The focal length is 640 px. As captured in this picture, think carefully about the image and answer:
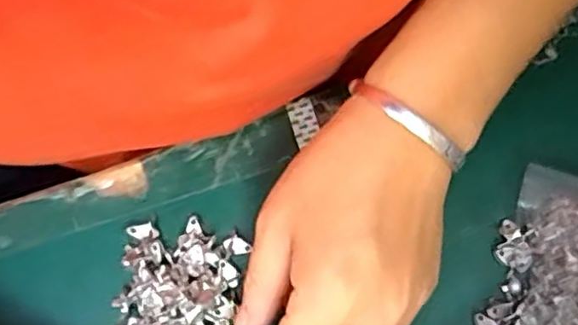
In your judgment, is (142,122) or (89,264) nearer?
(142,122)

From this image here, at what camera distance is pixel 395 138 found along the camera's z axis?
237 millimetres

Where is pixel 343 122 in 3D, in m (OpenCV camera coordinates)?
(0.021, -0.014, 0.242)

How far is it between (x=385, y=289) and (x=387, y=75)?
3.21 inches

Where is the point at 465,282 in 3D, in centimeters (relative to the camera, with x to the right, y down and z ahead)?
(8.5, 5.8, 29.5)

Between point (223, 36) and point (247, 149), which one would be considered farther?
point (247, 149)

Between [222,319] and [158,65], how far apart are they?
0.398 ft

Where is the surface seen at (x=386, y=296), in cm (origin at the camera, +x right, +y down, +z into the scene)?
(3.5, 4.9, 22.5)

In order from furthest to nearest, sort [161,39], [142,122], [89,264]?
[89,264] → [142,122] → [161,39]

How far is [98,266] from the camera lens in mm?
315

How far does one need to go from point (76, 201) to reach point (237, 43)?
0.445 feet

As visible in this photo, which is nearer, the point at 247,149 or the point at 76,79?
the point at 76,79

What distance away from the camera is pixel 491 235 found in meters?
0.299

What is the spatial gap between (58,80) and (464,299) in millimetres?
194

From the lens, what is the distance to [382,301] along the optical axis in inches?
8.85

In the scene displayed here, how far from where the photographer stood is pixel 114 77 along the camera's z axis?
237mm

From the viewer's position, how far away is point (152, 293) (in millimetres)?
294

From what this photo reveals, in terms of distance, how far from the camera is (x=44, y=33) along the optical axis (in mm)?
215

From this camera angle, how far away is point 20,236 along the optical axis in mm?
326

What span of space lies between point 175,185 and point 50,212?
0.061 m

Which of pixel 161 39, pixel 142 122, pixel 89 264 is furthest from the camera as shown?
pixel 89 264

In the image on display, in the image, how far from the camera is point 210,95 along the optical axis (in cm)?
26.4

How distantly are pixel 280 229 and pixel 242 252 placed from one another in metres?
0.061
